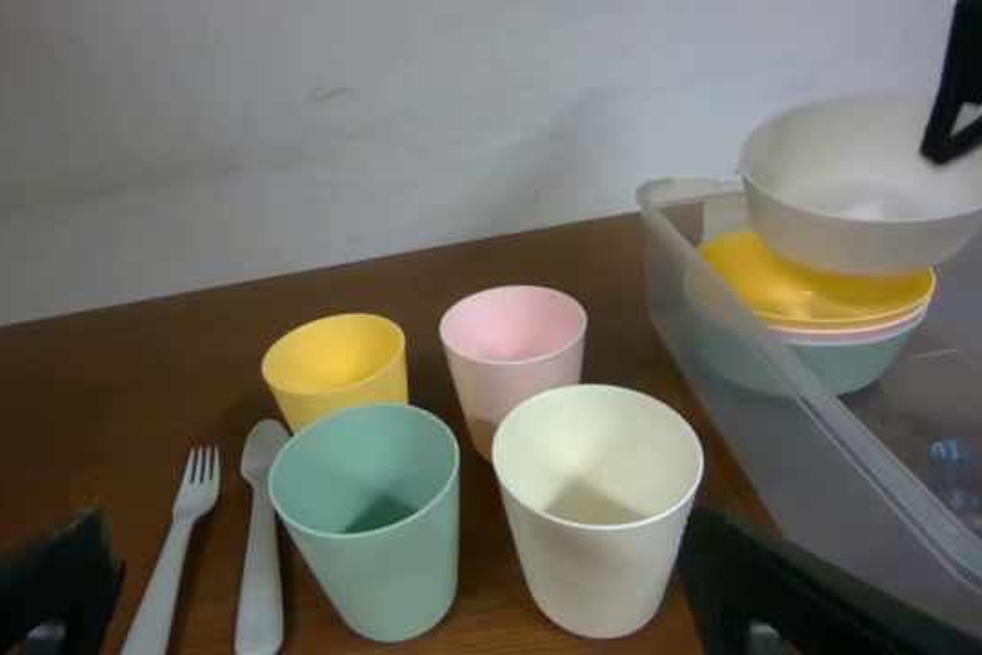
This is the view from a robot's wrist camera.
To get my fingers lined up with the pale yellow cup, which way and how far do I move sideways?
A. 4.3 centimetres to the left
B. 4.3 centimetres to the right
A
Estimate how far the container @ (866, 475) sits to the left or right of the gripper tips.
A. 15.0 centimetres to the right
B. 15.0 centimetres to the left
A
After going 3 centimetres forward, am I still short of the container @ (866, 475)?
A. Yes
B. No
A
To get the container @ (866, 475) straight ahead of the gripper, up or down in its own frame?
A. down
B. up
A
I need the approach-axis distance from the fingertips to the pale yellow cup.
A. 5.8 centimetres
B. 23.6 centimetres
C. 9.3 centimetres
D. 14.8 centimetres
B
